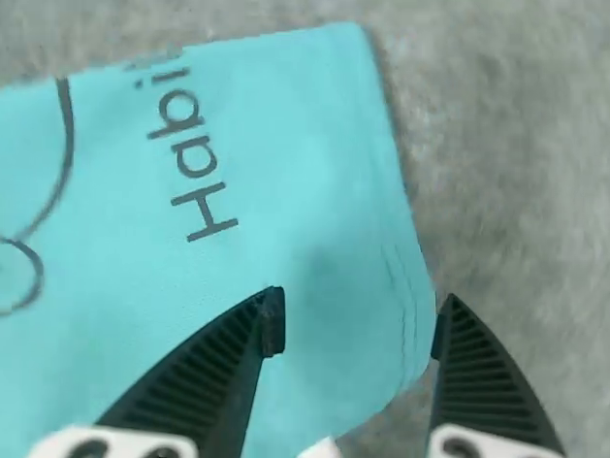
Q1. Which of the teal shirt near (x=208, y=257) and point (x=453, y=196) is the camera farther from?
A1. Point (x=453, y=196), by depth.

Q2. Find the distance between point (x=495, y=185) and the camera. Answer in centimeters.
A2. Close to 18.9 cm.

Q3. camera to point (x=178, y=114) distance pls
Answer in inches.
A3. Its depth is about 6.3 in.

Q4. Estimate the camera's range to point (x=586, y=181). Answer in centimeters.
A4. It's 19.7 cm away.

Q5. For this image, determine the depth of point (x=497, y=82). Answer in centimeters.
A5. Close to 18.4 cm.

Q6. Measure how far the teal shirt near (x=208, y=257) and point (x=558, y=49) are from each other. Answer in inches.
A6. About 6.8 in apart.

